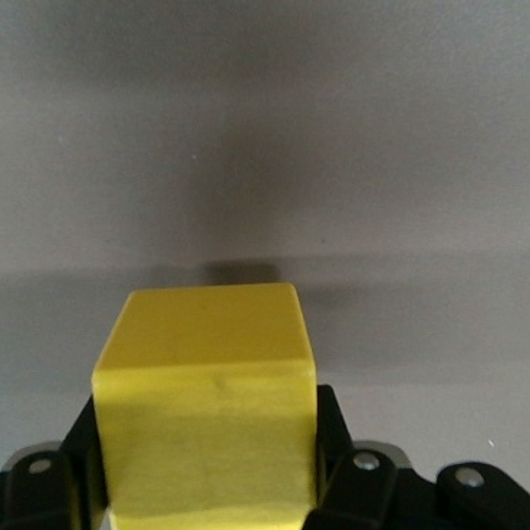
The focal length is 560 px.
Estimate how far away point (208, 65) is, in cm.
16.4
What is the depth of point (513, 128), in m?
0.162
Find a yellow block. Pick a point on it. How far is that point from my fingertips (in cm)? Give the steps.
Where the fingertips would meet: pixel (215, 410), depth ≈ 16.4 cm
Yellow block: pixel (206, 371), depth ≈ 12.5 cm
Ahead = object depth − fingertip depth = 12.5 − 16.4 = -3.9 cm
Right of the fingertips ≈ 0.0 cm
Down from the fingertips ≈ -2.3 cm
Straight-line distance = √(ahead² + right² + down²) = √((-3.9)² + 0.0² + (-2.3)²) = 4.5 cm
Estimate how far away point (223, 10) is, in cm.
15.8
